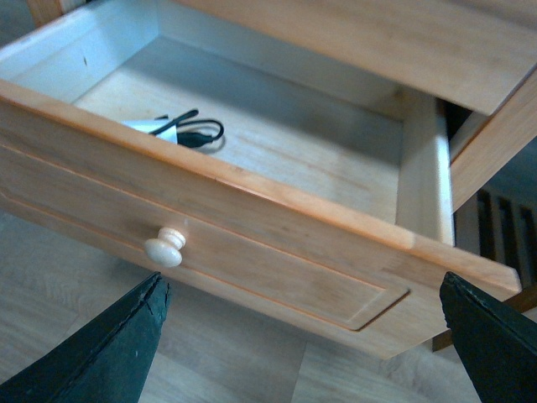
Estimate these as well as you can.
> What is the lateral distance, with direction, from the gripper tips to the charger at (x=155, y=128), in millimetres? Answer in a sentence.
Lining my fingers up with the charger at (x=155, y=128) takes a sideways move of 111 mm left.
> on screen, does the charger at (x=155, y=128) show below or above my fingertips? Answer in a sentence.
In the photo, the charger at (x=155, y=128) is above the fingertips.
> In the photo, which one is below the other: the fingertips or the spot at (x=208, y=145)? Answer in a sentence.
In the photo, the fingertips are below the spot at (x=208, y=145).
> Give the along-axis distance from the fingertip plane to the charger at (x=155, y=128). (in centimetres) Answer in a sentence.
The along-axis distance from the fingertips to the charger at (x=155, y=128) works out to 21.7 cm.
